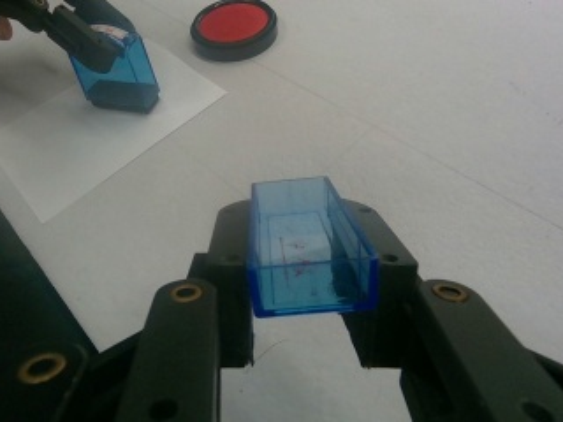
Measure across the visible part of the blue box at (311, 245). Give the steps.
Actual size ≈ 2.5 cm
Edges: (249, 249), (368, 242)
Apparent size = √((368 − 249)² + (249 − 242)²) = 119 px
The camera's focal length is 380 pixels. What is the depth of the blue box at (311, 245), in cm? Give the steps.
Depth = focal length × actual size / apparent size = 380 × 2.5 / 119 = 8.0 cm
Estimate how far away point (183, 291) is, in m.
0.07
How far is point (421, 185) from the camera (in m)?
0.21
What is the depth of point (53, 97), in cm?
29.3
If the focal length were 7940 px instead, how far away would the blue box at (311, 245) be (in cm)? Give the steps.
Depth = focal length × actual size / apparent size = 7940 × 2.5 / 119 = 166.8 cm
